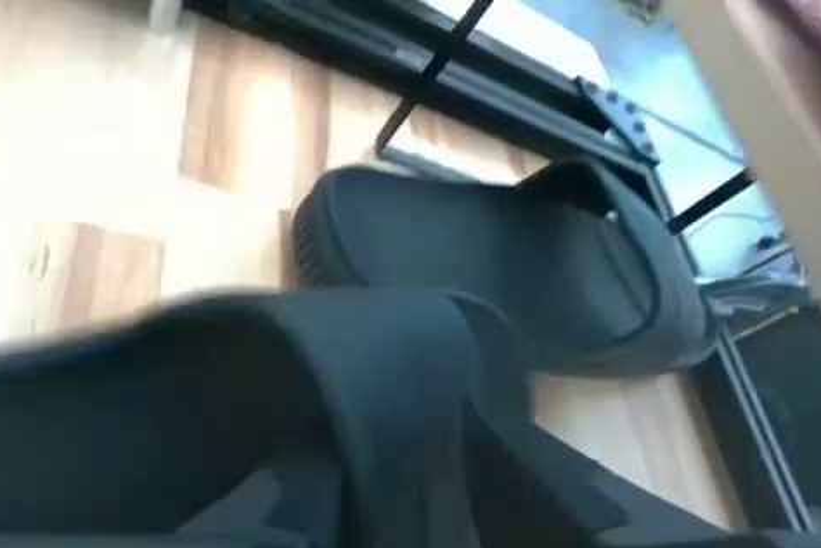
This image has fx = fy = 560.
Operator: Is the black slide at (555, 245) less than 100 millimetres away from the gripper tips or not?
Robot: no
